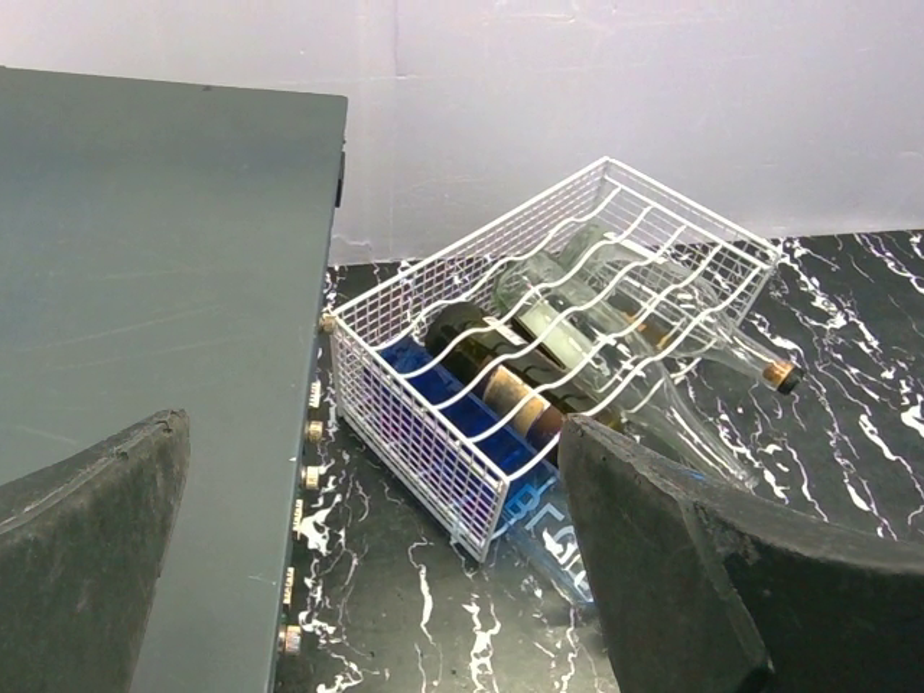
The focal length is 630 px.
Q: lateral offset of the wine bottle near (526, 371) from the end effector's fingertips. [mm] right 132 millimeters
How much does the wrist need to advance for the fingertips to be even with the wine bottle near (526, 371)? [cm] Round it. approximately 26 centimeters
